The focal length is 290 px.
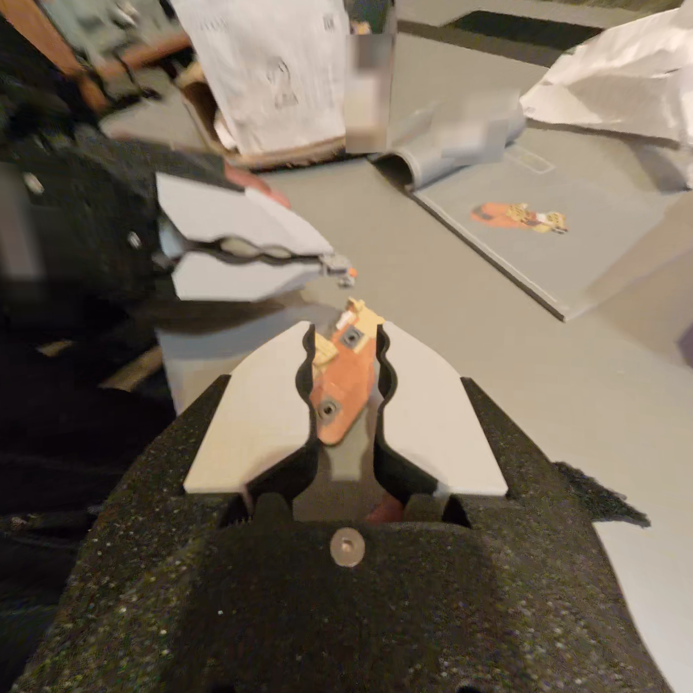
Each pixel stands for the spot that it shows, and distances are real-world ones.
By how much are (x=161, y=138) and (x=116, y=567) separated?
25.25 inches

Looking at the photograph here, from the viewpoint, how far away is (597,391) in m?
0.171

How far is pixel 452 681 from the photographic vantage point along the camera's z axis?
0.037 metres

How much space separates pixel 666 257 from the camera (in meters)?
0.204

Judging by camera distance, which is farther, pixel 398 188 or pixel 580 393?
pixel 398 188

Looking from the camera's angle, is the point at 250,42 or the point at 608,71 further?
the point at 250,42

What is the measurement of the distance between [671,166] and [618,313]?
0.579 feet

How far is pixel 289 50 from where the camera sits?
0.311 meters

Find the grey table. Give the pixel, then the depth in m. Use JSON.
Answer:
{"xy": [450, 337], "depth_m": 0.207}

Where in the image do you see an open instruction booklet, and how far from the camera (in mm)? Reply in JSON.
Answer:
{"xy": [525, 232], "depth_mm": 239}

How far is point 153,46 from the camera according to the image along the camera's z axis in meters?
1.278

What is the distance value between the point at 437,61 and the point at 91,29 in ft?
8.011

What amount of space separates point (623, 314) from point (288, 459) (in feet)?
0.779

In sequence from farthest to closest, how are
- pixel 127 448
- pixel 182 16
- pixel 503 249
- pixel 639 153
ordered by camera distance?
pixel 182 16 → pixel 639 153 → pixel 503 249 → pixel 127 448

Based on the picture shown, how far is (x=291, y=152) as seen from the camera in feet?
1.236

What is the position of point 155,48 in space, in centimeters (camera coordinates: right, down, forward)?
(-84.4, -131.5, 128.2)

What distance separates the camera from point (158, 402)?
0.251m

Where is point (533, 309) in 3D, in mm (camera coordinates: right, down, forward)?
(133, -26, 206)

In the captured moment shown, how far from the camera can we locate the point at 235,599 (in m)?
0.043
